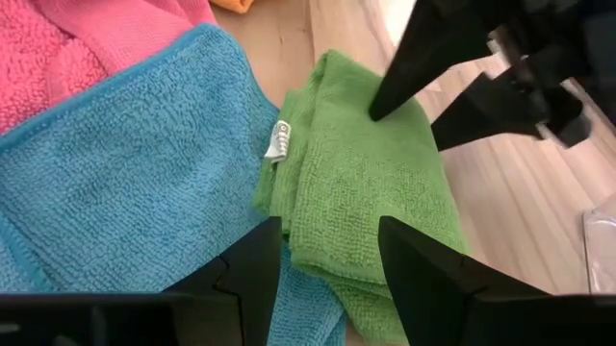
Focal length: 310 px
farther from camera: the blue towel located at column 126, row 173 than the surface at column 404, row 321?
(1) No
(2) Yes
(2) Yes
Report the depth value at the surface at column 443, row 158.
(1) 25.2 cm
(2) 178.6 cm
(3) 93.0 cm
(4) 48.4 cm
(1) 25.2 cm
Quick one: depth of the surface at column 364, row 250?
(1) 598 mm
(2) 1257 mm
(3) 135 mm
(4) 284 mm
(3) 135 mm
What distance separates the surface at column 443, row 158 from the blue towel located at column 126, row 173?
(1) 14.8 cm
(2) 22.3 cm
(2) 22.3 cm
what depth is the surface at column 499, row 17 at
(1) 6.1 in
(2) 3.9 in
(1) 6.1 in
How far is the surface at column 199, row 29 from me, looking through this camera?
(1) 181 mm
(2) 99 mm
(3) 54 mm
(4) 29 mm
(1) 181 mm
